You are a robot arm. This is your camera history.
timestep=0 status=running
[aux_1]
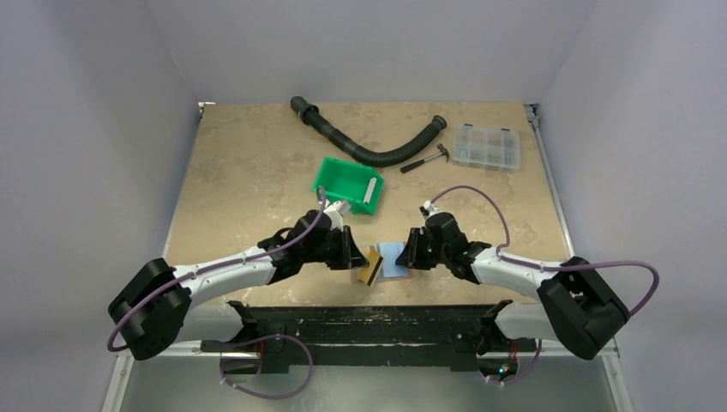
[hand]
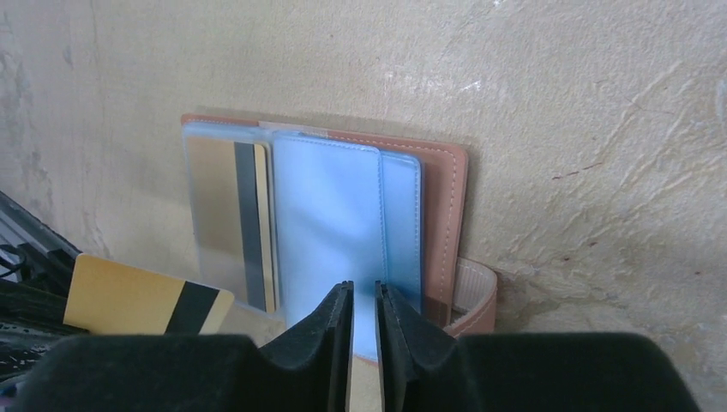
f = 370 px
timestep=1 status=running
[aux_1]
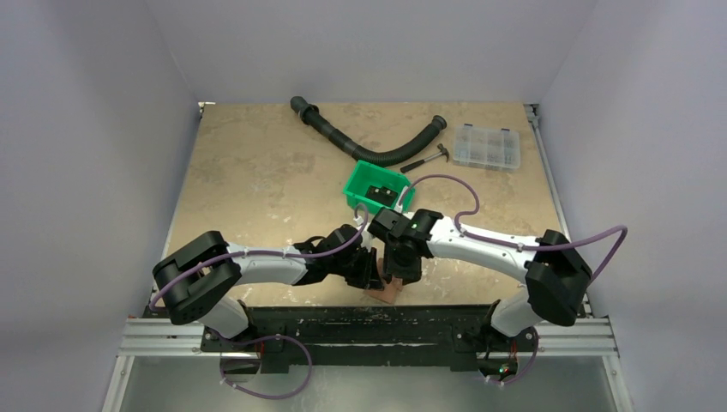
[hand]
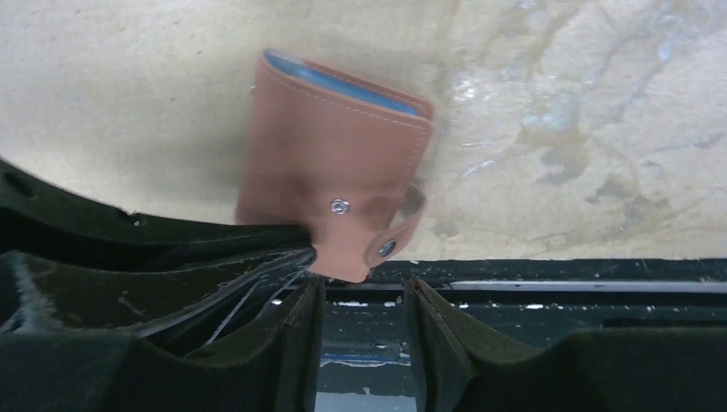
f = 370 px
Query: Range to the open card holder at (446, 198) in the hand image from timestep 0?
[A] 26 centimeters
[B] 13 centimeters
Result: [B]
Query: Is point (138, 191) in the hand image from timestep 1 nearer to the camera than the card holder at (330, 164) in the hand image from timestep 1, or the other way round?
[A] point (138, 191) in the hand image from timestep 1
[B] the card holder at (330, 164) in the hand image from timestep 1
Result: [B]
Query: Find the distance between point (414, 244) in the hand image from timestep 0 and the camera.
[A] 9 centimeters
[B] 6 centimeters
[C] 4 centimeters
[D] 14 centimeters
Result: [D]
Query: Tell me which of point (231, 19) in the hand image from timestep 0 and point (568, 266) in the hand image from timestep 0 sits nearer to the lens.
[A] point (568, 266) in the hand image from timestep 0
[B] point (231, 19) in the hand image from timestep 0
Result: [A]
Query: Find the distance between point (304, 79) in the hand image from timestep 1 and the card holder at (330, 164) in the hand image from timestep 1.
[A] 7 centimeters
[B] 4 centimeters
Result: [B]
